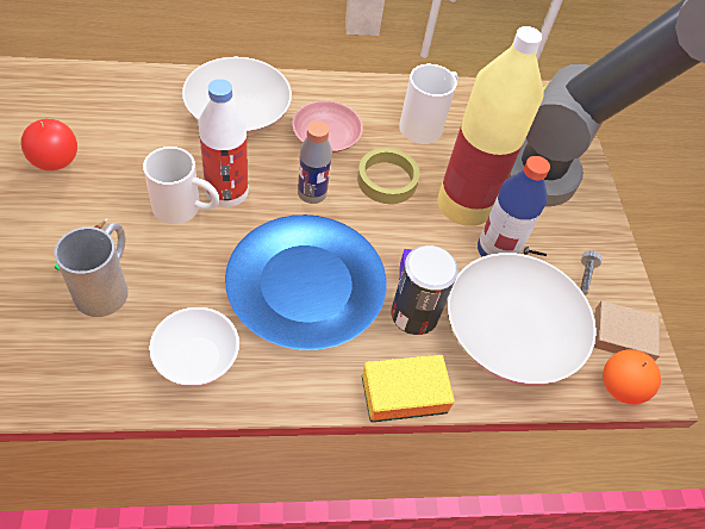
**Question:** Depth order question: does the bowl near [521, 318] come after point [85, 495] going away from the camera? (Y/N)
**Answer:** N

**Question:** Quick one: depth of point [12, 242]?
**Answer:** 94.4 cm

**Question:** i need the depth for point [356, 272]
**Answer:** 96.8 cm

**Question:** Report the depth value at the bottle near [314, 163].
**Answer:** 96.7 cm

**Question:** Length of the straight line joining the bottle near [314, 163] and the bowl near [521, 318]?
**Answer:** 35.8 cm

